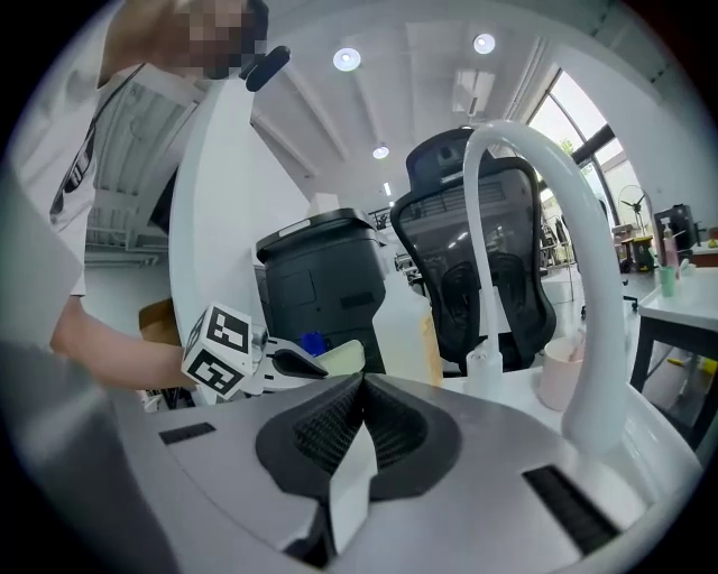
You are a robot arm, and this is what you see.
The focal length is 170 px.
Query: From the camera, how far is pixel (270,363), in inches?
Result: 8.2 inches.
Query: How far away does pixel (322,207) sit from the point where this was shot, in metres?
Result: 1.721 metres.
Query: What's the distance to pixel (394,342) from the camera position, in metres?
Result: 0.222 metres.
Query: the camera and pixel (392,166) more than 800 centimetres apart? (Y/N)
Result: N.
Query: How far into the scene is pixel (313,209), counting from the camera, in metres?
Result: 1.814 metres.
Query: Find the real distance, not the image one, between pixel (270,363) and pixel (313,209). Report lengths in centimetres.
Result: 195.2 centimetres.
